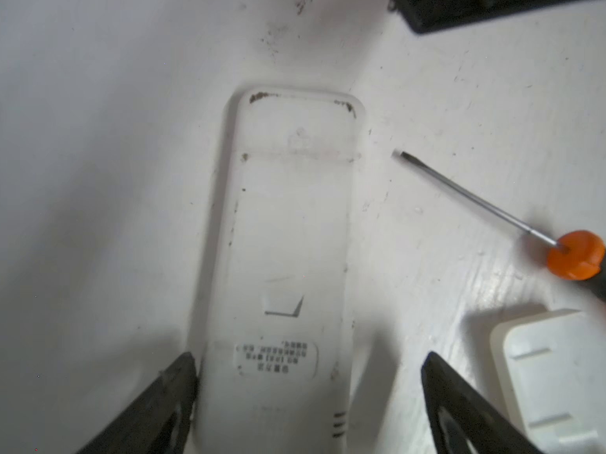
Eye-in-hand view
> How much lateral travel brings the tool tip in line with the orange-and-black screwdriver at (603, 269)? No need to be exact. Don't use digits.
four inches right
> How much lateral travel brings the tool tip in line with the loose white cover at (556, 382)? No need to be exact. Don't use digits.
four inches right
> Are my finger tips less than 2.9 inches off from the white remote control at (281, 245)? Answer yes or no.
yes
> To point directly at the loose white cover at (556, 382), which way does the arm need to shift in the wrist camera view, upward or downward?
down
